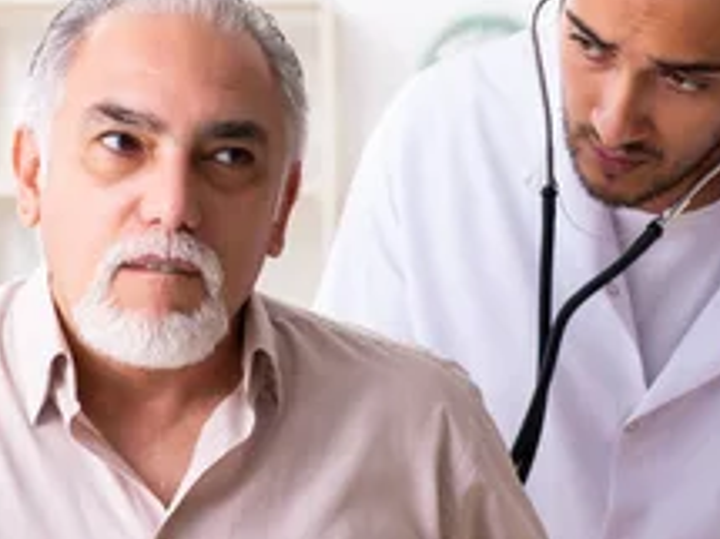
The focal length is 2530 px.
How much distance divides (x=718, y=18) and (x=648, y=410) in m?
0.36

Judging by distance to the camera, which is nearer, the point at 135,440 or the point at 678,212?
the point at 135,440

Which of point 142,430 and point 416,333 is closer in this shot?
point 142,430

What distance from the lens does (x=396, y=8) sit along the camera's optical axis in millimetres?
5852

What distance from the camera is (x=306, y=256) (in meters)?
5.93

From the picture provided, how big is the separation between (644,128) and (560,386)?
289mm

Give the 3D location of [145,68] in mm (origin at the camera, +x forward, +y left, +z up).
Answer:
(1620, 135, 127)

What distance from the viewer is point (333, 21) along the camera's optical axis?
5.75 meters

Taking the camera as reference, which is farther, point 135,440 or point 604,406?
point 604,406

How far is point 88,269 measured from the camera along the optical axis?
1.61m

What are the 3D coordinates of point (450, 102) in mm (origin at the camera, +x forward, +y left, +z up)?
(2253, -80, 149)

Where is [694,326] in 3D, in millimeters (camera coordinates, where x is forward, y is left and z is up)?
(2118, -282, -48)

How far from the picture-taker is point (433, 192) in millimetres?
2224

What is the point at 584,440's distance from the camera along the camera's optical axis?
6.97 feet

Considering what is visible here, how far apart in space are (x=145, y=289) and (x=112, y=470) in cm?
12

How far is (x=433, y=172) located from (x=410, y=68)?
142 inches

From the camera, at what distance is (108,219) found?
1.61 m

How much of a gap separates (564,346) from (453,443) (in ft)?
1.49

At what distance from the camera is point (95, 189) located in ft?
5.29

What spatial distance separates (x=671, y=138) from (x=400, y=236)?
0.35 metres

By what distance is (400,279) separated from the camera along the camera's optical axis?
2230 millimetres
